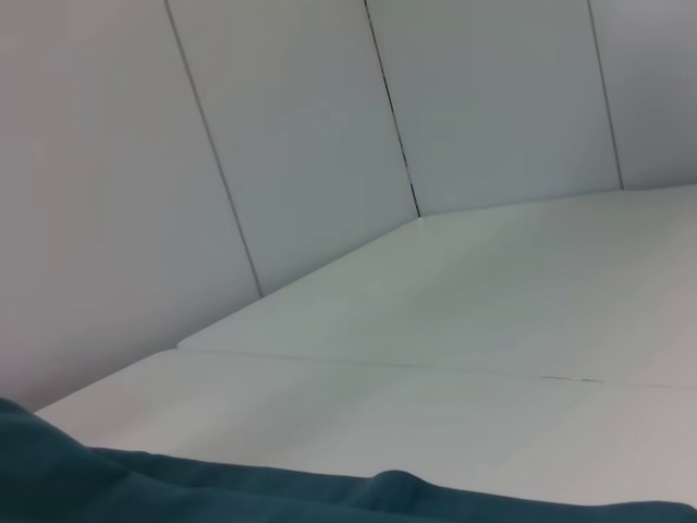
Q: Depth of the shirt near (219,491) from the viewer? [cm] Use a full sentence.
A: The shirt near (219,491) appears at a camera distance of 43.5 centimetres.
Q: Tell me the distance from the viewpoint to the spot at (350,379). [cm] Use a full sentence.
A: The distance from the camera to the spot at (350,379) is 59.4 centimetres.
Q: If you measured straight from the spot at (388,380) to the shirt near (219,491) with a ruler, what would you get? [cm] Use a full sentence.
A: In the real scene, the spot at (388,380) and the shirt near (219,491) are separated by 18.3 centimetres, point to point.
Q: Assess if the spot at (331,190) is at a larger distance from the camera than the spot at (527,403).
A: Yes.
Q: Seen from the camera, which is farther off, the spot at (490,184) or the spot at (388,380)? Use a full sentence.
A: In terms of distance to the camera, between the spot at (490,184) and the spot at (388,380) the larger belongs to the spot at (490,184).
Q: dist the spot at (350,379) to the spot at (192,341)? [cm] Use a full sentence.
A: The 3D distance between the spot at (350,379) and the spot at (192,341) comes to 35.2 centimetres.
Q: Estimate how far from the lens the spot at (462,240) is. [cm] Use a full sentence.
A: The distance from the camera to the spot at (462,240) is 100.2 centimetres.
